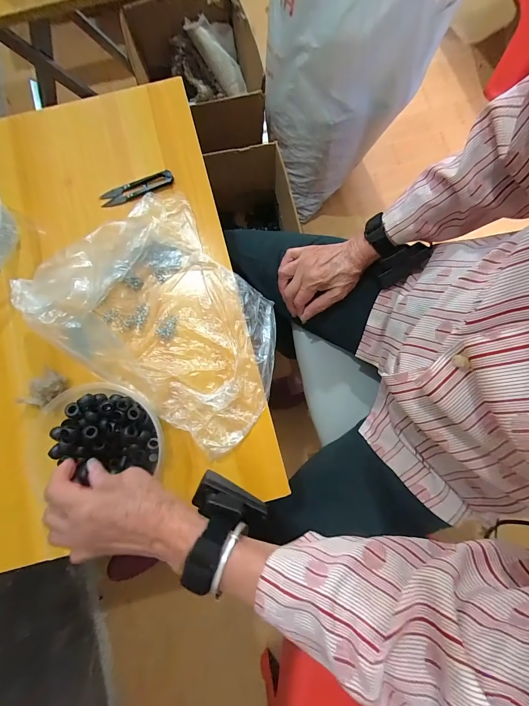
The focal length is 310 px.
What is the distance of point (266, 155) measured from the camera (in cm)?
73.4

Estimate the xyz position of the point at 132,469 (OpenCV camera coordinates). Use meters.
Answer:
(-0.124, 0.109, 0.291)

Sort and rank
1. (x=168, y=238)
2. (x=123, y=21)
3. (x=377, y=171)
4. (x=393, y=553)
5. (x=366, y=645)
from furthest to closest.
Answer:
(x=377, y=171) → (x=123, y=21) → (x=168, y=238) → (x=393, y=553) → (x=366, y=645)

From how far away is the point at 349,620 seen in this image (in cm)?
22.2

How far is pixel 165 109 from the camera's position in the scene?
445 millimetres

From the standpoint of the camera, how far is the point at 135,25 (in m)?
0.779

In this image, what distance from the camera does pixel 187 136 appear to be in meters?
0.455

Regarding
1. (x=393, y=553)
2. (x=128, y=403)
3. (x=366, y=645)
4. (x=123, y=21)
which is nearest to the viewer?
(x=366, y=645)

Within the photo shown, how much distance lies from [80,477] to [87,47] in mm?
1165

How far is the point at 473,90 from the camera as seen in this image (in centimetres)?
101.5

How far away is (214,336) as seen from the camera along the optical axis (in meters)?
0.396

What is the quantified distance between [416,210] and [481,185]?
0.063m

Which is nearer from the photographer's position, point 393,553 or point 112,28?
point 393,553

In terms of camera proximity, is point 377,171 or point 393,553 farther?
point 377,171

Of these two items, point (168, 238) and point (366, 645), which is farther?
point (168, 238)

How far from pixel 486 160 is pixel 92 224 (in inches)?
19.00

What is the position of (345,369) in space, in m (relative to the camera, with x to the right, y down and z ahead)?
(0.133, 0.028, 0.510)

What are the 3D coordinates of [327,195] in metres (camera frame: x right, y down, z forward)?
(0.186, -0.466, 0.913)

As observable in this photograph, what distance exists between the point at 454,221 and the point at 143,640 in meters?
1.147

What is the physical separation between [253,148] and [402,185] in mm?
537

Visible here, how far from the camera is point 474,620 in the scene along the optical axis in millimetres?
196

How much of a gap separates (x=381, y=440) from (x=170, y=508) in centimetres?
28.7

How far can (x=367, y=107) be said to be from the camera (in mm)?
669
